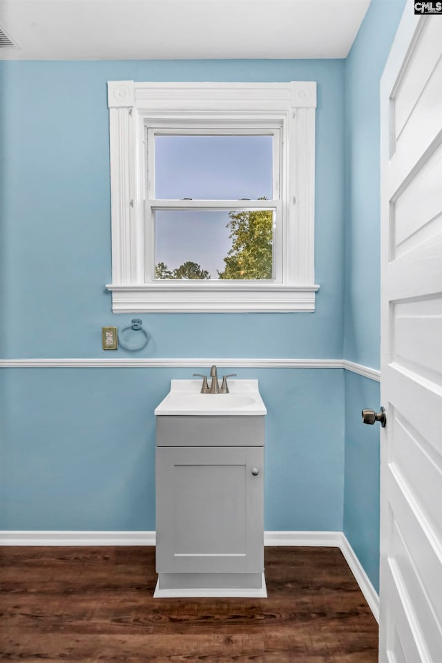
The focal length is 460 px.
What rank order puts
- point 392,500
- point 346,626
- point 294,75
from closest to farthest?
1. point 392,500
2. point 346,626
3. point 294,75

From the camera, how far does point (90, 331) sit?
239 centimetres

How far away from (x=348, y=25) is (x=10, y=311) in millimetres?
2143

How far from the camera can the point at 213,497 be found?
1.91 metres

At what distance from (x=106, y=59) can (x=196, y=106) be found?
52 cm

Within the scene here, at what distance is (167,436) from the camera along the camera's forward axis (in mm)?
1913

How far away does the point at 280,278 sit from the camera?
2.44 meters

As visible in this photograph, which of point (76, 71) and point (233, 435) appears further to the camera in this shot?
point (76, 71)

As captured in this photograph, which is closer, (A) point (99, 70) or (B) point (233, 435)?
(B) point (233, 435)

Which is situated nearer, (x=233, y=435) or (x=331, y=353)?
(x=233, y=435)

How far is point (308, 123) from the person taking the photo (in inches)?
91.6

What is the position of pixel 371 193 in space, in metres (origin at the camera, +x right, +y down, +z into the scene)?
(0.64, -0.58, 1.92)

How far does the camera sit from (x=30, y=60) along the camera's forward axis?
7.64 ft

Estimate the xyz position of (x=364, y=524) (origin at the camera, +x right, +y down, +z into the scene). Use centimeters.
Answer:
(63, 84, 198)

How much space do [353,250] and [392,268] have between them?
1094 mm

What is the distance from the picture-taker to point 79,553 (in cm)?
231

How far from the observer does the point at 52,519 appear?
241cm

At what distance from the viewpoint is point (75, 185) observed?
2363mm

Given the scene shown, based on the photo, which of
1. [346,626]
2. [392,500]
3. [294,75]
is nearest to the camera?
[392,500]

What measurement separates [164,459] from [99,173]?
1.48 m

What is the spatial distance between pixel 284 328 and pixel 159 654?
1494 mm

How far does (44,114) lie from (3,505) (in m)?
2.04

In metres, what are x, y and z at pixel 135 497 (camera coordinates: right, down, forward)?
(-0.45, 0.87, 2.40)
